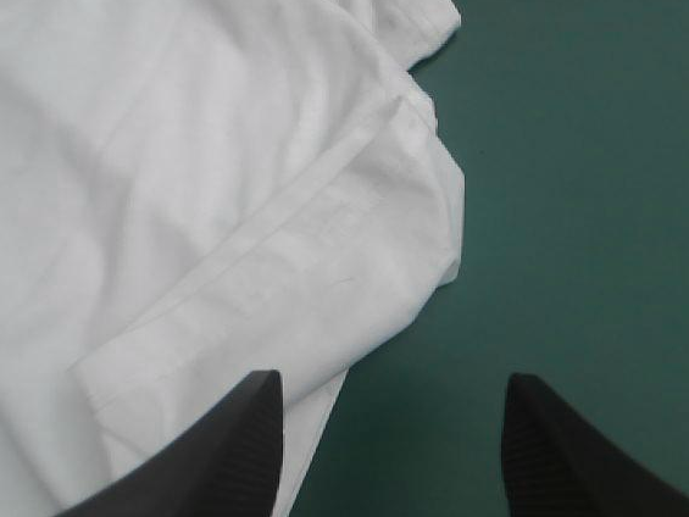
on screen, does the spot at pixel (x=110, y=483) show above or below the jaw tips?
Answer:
below
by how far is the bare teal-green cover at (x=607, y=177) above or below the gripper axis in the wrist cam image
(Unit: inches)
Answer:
0.2 up
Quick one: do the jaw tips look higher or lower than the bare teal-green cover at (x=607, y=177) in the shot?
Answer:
lower
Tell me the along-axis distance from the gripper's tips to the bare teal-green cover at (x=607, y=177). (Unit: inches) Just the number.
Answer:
7.4
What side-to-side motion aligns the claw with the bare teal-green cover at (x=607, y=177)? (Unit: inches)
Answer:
4.1 right
